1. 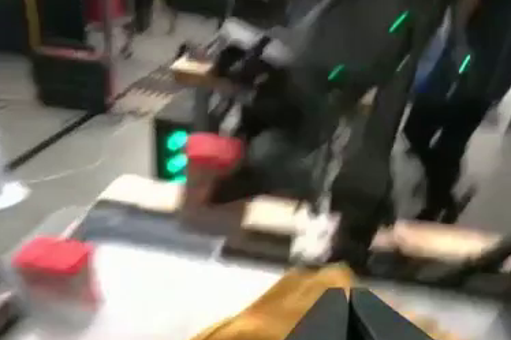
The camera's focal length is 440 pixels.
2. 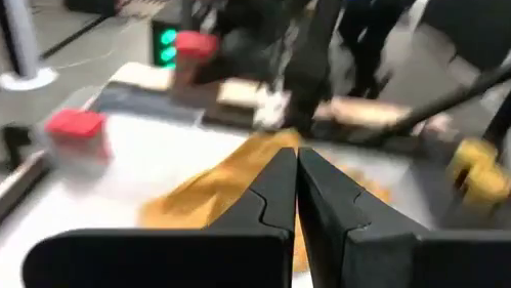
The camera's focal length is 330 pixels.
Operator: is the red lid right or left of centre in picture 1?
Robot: left
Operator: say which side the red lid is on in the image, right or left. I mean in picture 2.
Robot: left
